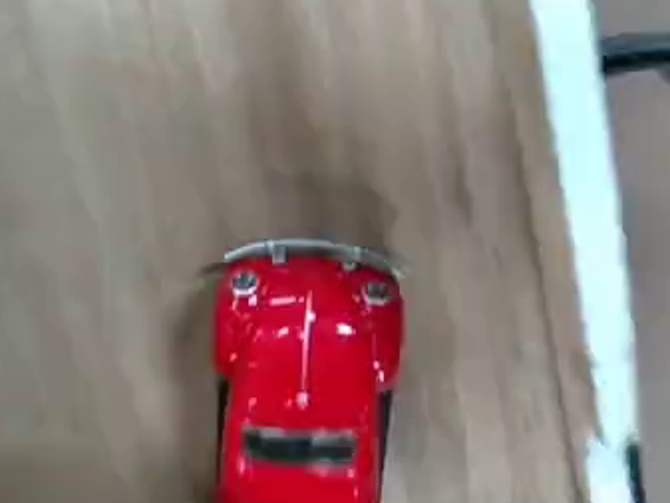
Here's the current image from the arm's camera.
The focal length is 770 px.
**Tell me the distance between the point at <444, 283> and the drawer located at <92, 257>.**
9.0 centimetres

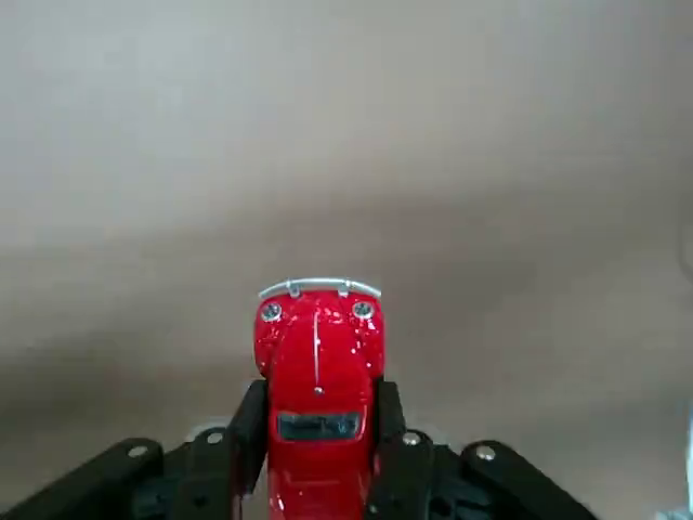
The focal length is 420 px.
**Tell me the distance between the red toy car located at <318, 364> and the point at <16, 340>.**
33.7 centimetres

